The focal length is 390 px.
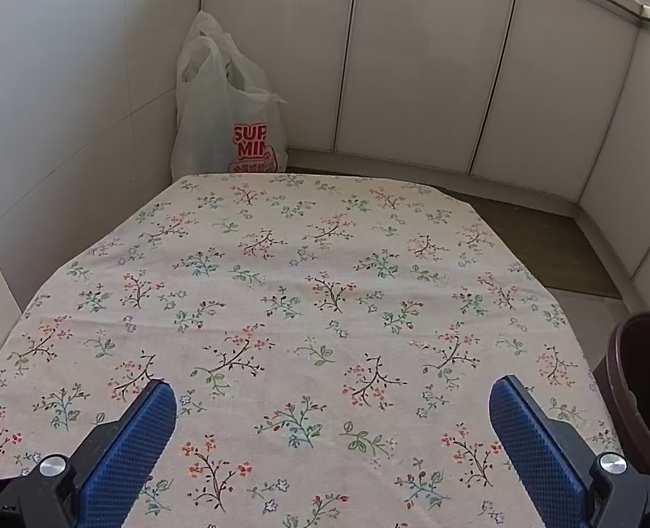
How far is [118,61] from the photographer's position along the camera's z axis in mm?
583

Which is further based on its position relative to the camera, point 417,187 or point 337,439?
point 417,187

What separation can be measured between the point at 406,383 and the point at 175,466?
20.2cm

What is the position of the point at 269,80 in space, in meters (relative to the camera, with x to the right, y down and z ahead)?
(-0.150, -0.490, 0.953)

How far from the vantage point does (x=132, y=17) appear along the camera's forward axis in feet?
1.89

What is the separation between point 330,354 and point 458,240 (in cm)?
26.0

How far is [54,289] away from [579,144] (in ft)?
4.18

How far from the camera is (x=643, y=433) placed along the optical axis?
0.25 m

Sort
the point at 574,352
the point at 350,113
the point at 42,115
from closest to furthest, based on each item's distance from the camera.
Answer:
the point at 574,352 < the point at 42,115 < the point at 350,113

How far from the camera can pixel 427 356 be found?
34.7 centimetres

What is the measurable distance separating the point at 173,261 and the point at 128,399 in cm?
18.0

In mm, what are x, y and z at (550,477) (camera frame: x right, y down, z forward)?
(51, 48, 68)

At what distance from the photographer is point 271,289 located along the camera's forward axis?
398 mm

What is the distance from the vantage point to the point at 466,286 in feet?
1.39

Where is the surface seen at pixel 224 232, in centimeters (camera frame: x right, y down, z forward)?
(-12.3, -3.9, 46.5)

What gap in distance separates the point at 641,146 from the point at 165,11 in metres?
1.21

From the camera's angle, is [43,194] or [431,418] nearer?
[431,418]

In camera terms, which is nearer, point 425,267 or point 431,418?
point 431,418

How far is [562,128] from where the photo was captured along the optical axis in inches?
36.68

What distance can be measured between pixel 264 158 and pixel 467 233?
1.876 ft

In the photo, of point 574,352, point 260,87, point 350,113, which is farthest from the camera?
point 350,113

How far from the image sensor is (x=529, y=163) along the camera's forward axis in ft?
3.36

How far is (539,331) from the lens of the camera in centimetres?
38.4
